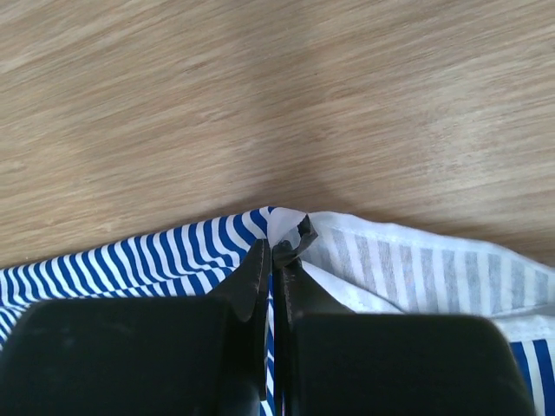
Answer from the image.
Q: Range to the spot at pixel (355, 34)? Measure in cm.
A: 12.7
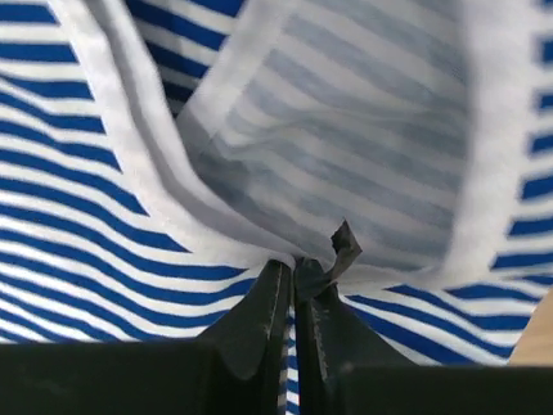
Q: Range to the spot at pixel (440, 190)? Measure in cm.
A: 13.1
